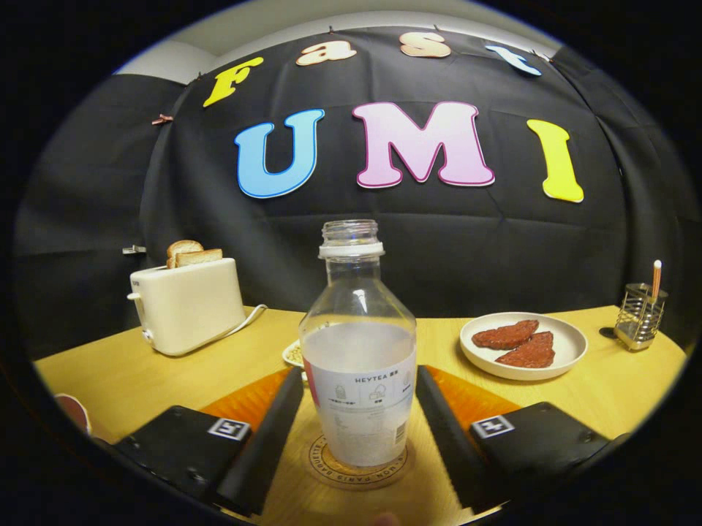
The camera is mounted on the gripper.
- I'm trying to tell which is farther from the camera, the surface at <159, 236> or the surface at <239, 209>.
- the surface at <159, 236>
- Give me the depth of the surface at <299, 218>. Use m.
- 0.622 metres
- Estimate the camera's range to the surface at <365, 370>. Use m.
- 0.098 metres
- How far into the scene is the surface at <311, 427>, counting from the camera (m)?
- 0.164 metres
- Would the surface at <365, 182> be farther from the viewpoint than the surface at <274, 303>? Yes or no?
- no
